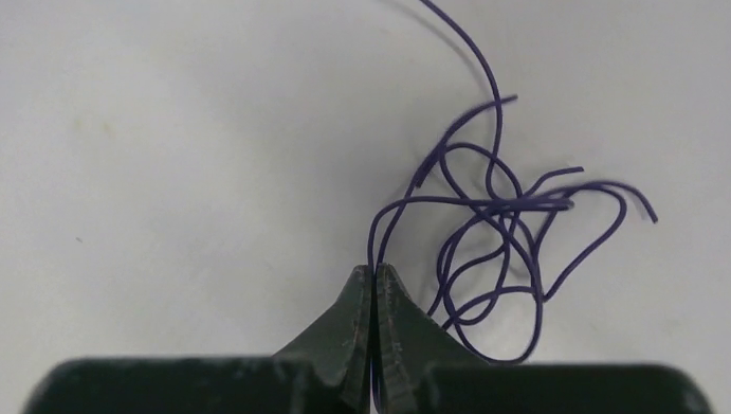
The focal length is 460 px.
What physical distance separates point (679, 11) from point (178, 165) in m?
0.184

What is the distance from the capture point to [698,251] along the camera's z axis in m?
0.152

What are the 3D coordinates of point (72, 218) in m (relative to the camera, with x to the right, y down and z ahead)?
(-0.108, 0.004, 0.171)

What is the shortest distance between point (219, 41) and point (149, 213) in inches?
2.64

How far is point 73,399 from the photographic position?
3.2 cm

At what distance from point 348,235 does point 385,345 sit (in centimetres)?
8.1

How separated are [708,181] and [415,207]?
10.1 cm

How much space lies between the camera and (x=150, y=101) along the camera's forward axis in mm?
169

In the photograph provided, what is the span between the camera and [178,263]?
16.7 cm

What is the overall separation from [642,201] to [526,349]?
0.214ft

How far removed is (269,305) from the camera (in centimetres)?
16.4

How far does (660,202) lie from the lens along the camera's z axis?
0.505 ft

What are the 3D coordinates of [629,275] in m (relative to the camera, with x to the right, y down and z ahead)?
(0.092, 0.024, 0.154)

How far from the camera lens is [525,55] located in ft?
0.520

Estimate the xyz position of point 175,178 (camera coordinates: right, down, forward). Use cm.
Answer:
(-6.9, -1.0, 16.8)

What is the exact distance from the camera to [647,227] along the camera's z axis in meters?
0.154

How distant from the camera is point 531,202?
6.18 inches

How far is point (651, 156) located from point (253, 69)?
14.3cm
